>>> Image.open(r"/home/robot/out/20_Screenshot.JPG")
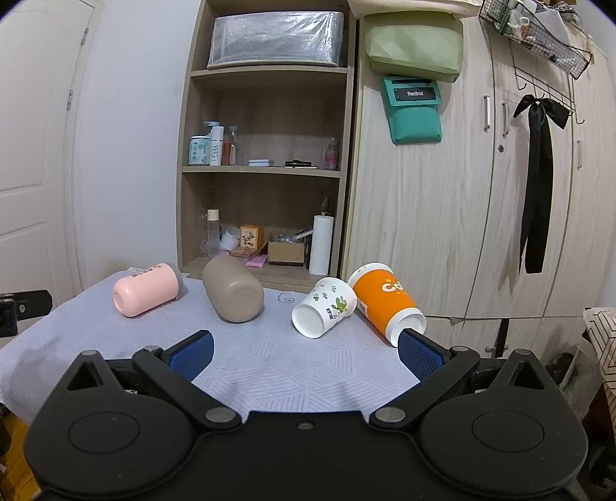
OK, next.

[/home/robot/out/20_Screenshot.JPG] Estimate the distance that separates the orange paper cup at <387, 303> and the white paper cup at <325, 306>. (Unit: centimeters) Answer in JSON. {"estimate_cm": 9.1}
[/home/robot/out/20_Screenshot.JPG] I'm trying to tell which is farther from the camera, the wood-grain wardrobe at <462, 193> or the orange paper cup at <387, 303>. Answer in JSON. {"estimate": "wood-grain wardrobe"}
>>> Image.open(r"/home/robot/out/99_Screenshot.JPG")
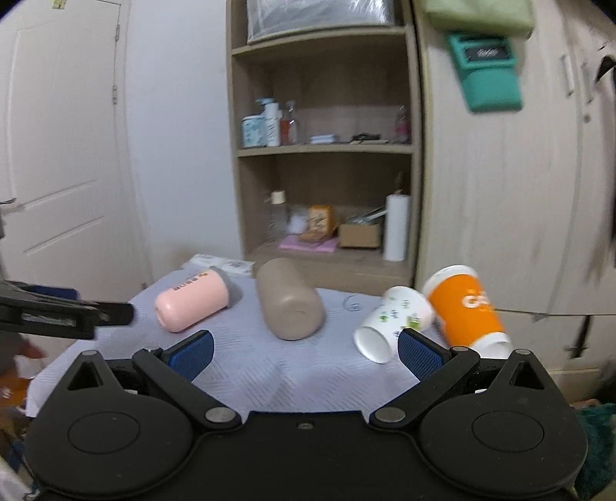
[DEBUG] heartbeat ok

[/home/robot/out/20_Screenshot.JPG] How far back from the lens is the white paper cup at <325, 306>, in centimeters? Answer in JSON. {"estimate_cm": 38.5}
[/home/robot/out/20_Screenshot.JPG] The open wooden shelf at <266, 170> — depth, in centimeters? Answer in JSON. {"estimate_cm": 76.5}
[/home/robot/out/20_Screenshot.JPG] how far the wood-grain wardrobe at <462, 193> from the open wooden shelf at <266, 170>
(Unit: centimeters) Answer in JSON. {"estimate_cm": 54.3}
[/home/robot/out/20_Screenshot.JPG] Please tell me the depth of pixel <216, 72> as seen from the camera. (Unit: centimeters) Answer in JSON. {"estimate_cm": 66.8}
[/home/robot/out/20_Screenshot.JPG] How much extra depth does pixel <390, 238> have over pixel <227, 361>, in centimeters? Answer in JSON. {"estimate_cm": 39.7}
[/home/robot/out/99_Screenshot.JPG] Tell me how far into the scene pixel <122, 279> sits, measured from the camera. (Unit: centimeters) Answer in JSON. {"estimate_cm": 134.2}
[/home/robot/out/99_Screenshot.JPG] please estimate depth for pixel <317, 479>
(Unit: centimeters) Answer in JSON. {"estimate_cm": 4.0}
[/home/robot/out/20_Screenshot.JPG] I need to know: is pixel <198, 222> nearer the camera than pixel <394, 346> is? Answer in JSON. {"estimate": false}
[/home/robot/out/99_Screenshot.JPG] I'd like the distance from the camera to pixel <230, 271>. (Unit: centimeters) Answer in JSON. {"estimate_cm": 105.4}
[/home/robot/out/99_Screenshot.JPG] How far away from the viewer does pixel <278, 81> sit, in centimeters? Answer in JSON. {"estimate_cm": 86.7}
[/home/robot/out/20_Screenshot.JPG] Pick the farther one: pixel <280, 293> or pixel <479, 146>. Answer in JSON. {"estimate": "pixel <479, 146>"}
